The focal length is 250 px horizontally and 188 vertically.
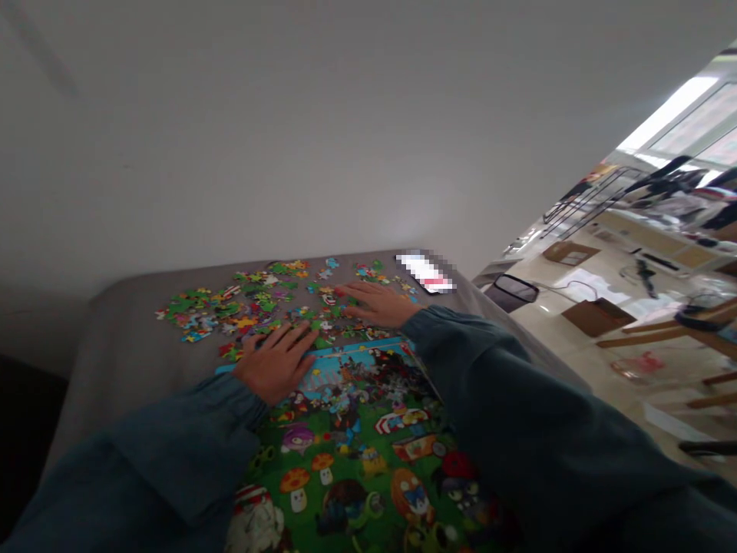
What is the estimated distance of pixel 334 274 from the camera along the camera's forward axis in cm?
51.7

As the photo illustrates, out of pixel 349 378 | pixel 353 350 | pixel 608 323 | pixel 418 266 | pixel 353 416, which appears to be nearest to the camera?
pixel 353 416

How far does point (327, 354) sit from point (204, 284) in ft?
0.873

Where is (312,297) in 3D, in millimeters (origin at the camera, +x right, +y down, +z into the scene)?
(-106, 51, 450)

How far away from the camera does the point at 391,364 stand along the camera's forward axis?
1.259 ft

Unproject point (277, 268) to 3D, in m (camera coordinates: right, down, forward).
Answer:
(-0.186, -0.023, 0.483)

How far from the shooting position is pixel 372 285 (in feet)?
1.420

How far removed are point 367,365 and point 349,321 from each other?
98mm

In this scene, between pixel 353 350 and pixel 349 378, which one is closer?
pixel 349 378

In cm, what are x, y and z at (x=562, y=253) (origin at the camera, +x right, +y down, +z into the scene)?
(176.7, -28.8, 248.4)

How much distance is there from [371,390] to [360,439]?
7.1 cm

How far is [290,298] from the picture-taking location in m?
0.433

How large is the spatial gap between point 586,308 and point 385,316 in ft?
6.656

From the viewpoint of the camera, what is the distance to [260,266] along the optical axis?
18.50 inches

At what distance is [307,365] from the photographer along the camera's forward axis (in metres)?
0.333

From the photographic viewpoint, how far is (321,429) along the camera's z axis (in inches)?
11.12

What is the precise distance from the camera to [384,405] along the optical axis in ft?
1.071

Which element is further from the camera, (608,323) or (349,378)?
(608,323)

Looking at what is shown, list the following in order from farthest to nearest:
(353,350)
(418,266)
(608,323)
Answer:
(608,323) > (418,266) > (353,350)

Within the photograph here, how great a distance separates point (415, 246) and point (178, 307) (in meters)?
0.551

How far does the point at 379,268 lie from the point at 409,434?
38.5 centimetres

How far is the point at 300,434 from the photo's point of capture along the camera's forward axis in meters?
0.272
